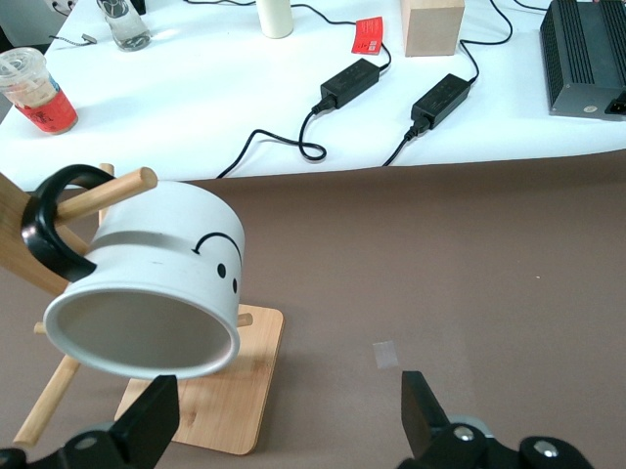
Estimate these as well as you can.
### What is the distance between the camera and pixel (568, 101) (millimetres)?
Approximately 600 millimetres.

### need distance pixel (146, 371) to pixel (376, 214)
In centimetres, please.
Approximately 38.0 centimetres.

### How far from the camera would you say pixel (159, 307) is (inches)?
Approximately 8.8 inches.

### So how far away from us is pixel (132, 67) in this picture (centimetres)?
Approximately 78.5 centimetres.

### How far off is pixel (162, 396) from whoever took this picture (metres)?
Approximately 0.136 metres.

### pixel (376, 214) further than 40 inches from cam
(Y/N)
N.

